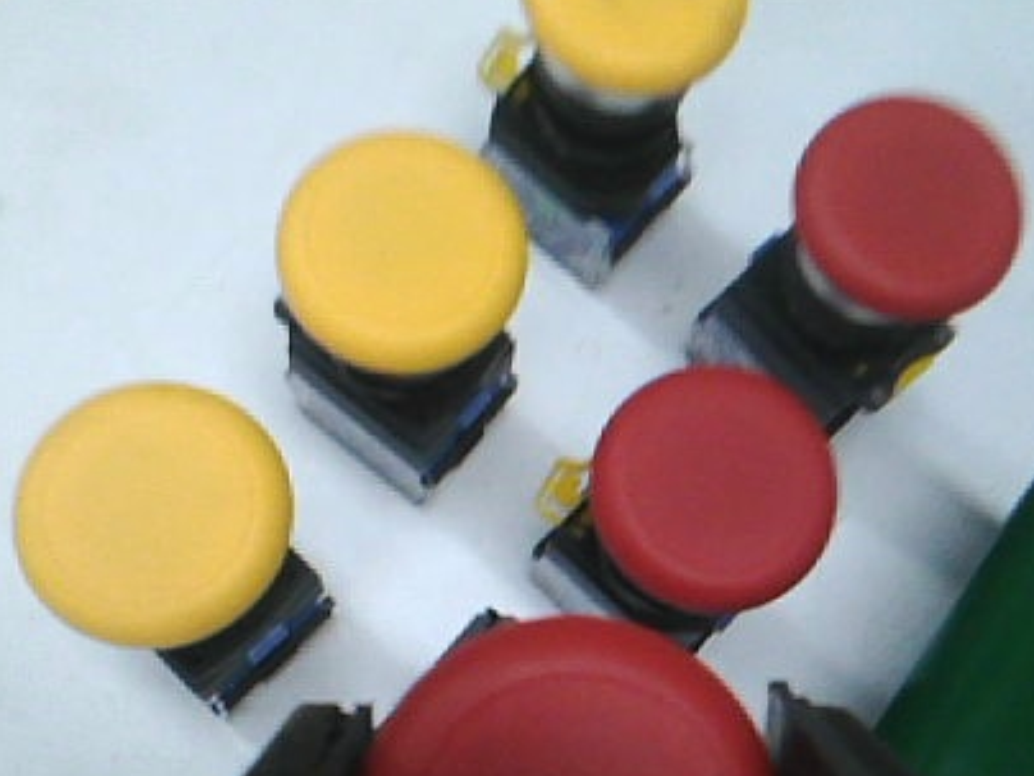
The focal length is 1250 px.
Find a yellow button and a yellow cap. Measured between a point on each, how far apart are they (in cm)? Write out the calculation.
Yellow button: pixel (638, 19), depth ≈ 20.7 cm
Yellow cap: pixel (154, 505), depth ≈ 17.9 cm
Offset across the image ≈ 10.6 cm
Depth offset = 20.7 − 17.9 = 2.8 cm
Distance = √(offset across the image² + depth offset²) = √(10.6² + 2.8²) = 11.0 cm
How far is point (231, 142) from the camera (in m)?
0.278
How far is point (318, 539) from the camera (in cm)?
25.7
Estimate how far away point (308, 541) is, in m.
0.257
